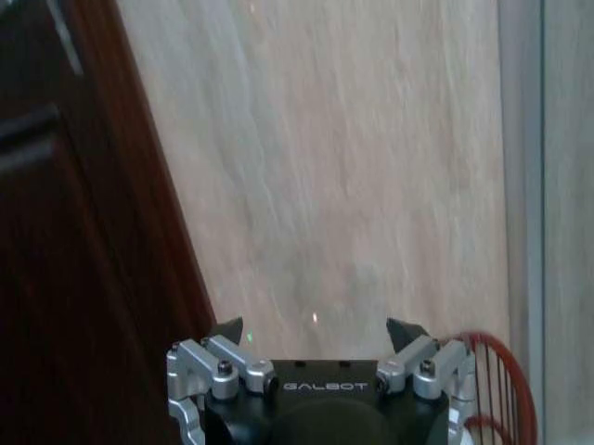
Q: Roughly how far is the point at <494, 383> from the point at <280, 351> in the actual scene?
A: 38.0 cm.
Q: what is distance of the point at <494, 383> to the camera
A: 53.0 cm.
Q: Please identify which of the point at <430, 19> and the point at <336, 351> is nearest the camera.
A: The point at <430, 19>.
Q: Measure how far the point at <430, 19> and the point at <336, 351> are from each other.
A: 37.9 cm.
